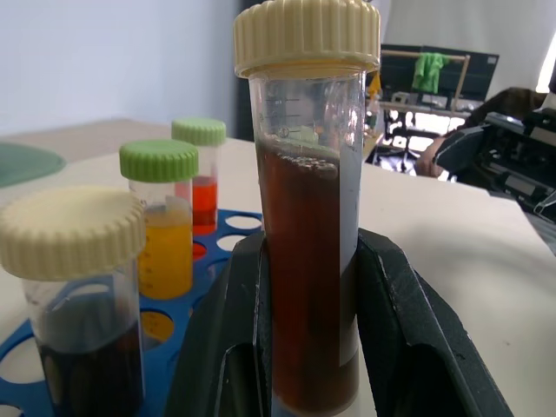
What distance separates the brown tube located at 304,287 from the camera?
About 3.1 in
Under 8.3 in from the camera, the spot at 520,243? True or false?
False
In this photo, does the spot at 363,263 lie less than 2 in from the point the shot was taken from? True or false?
False
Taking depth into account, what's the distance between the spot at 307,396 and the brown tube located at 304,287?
About 1.2 in
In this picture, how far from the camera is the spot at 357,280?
About 3.3 in
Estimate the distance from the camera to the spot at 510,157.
About 9.9 in
